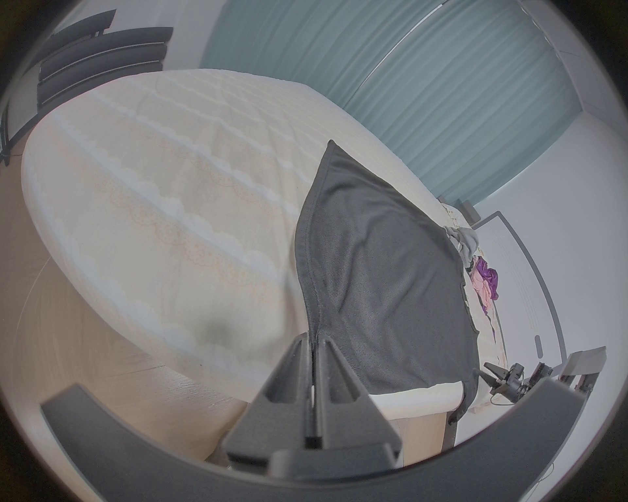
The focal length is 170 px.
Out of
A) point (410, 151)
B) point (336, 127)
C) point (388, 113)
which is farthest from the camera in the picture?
point (410, 151)

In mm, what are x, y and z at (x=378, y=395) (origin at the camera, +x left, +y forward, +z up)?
(-64, 126, -140)

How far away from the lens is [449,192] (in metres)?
1.498

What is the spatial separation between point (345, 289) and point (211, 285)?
0.385ft

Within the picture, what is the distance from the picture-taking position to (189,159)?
5.38 inches

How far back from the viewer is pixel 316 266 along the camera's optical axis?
0.513 ft

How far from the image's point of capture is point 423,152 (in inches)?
50.49

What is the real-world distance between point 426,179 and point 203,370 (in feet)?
6.632

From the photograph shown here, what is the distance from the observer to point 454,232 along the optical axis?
0.632 metres

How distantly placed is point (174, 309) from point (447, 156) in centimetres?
202.0

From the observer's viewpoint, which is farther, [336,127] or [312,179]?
[336,127]

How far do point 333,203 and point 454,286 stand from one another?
426mm

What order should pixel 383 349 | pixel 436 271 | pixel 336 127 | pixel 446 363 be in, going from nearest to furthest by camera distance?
pixel 383 349
pixel 446 363
pixel 436 271
pixel 336 127

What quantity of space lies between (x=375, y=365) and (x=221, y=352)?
132mm

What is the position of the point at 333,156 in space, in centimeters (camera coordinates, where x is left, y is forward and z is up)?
(-4.1, 31.7, 19.4)

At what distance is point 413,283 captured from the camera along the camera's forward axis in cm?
24.2

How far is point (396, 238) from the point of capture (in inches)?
11.63

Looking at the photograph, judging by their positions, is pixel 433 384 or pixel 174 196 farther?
pixel 433 384

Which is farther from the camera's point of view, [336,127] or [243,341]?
[336,127]

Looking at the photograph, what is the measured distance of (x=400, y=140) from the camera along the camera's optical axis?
4.176ft

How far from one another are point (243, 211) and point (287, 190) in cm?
6.8

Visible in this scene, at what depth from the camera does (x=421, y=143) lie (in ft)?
4.039

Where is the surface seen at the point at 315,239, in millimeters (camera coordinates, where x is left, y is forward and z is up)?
(-3, 174, 12)
